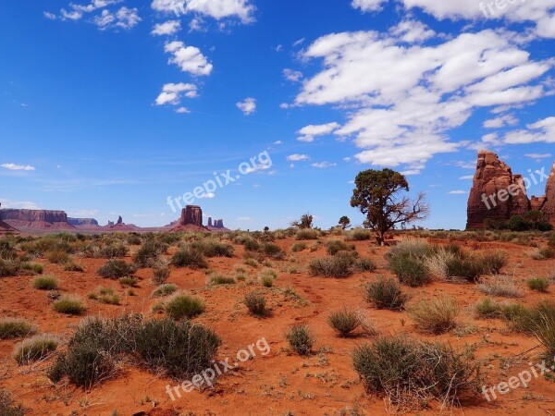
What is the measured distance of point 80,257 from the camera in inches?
789

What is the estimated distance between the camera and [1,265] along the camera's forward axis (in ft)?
47.3

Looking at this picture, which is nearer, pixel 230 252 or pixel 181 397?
pixel 181 397

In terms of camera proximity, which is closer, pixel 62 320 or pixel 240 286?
pixel 62 320

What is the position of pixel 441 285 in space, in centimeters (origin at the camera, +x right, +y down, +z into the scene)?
(534, 256, 1241)

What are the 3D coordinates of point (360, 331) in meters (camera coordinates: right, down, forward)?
(1.77, 2.70, 8.04)

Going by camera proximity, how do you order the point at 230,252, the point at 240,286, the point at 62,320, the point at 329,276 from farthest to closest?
the point at 230,252 > the point at 329,276 > the point at 240,286 > the point at 62,320

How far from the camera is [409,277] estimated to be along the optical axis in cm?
1277

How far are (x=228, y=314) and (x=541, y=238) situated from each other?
34.7 m

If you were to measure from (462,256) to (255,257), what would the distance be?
454 inches

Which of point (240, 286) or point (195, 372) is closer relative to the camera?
point (195, 372)

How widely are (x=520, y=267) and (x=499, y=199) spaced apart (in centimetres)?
6695

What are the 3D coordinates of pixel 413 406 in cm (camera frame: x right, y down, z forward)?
(167, 249, 468)

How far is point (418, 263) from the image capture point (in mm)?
13361

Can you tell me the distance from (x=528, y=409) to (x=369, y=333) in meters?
3.34

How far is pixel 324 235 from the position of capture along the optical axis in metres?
35.5

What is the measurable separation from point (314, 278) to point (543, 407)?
11.2 metres

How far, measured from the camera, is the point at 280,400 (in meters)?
5.03

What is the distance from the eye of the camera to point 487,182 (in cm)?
7902

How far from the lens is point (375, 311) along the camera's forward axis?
9750mm

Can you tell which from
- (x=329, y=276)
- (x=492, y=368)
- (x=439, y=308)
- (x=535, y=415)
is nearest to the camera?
(x=535, y=415)

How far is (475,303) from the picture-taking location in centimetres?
884

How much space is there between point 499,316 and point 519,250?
17.6m
